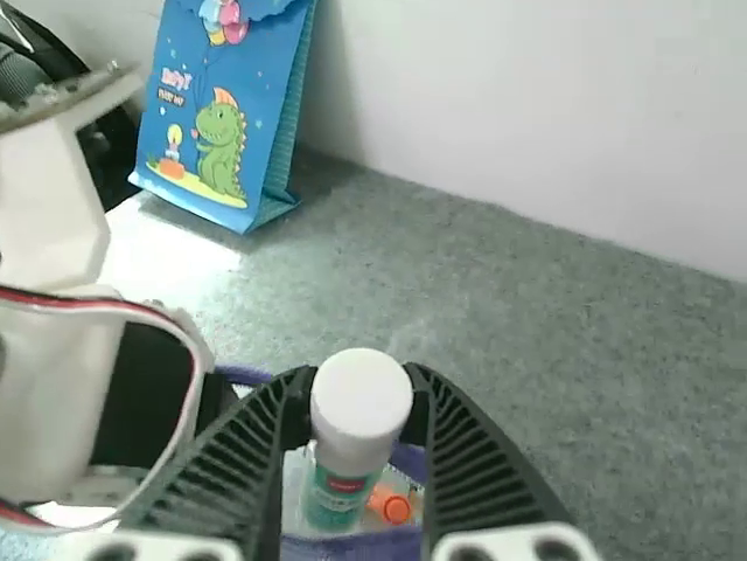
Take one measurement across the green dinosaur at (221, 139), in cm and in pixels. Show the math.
Actual span ≈ 10.9 cm
Opposite edges: (221, 89), (221, 193)
Span in the image = 193 - 89 = 104 px
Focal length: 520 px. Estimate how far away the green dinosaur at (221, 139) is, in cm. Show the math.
Depth = focal length × actual span / span in the image = 520 × 10.9 / 104 = 54.5 cm
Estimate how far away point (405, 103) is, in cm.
51.5
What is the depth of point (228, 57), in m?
0.549
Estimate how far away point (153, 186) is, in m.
0.626
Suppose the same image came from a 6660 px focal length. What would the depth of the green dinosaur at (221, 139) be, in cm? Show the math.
Depth = focal length × actual span / span in the image = 6660 × 10.9 / 104 = 698.0 cm
